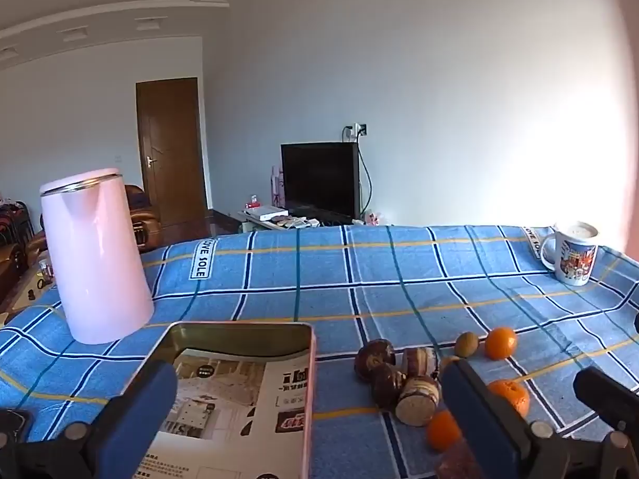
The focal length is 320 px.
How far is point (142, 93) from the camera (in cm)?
334.5
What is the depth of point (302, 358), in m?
0.312
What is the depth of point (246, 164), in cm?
317.2
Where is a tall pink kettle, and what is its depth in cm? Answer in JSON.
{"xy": [100, 277], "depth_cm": 33.4}
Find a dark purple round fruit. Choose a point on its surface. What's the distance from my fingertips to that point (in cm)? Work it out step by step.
Where the fingertips would meet: at (307, 354), depth: about 13.1 cm
Dark purple round fruit: at (376, 353), depth: about 28.7 cm
Ahead = object depth - fingertip depth = 28.7 - 13.1 = 15.6 cm
Right of the fingertips: about 6.4 cm
Down from the fingertips: about 4.2 cm
Total distance = sqrt(ahead^2 + right^2 + down^2) = sqrt(15.6^2 + 6.4^2 + 4.2^2) = 17.4 cm
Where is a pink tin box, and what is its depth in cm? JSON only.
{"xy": [222, 471], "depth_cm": 19.6}
